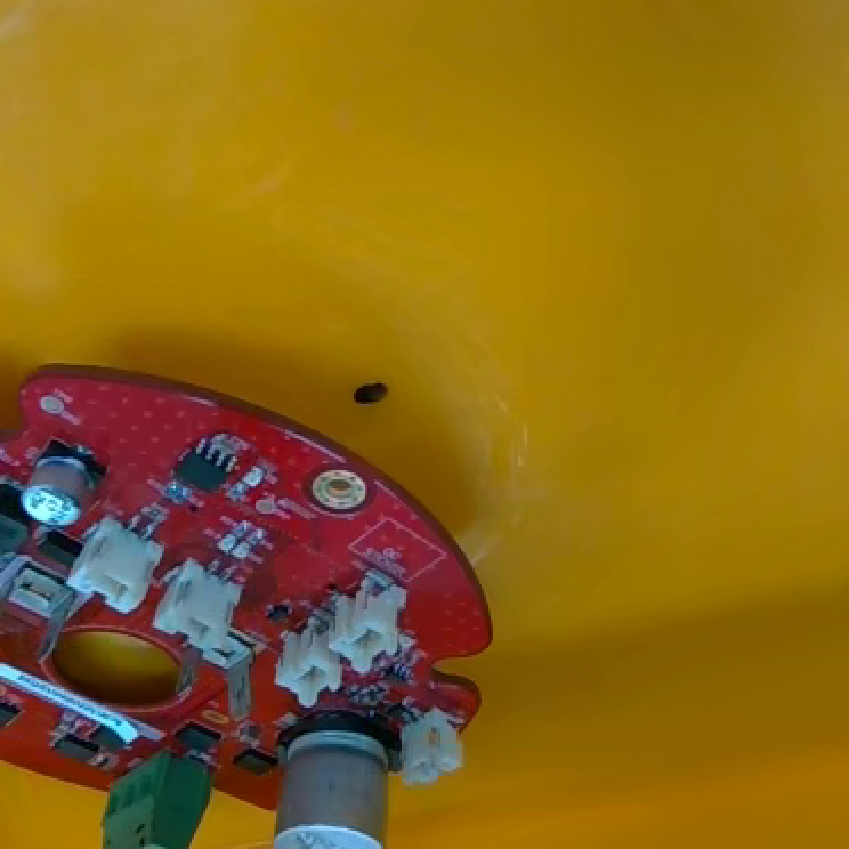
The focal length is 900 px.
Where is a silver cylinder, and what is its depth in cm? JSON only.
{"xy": [334, 799], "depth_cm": 12.4}
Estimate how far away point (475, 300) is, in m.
0.105
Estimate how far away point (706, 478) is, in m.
0.124
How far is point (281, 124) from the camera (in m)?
0.091
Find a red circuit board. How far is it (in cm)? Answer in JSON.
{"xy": [268, 526], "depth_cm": 10.5}
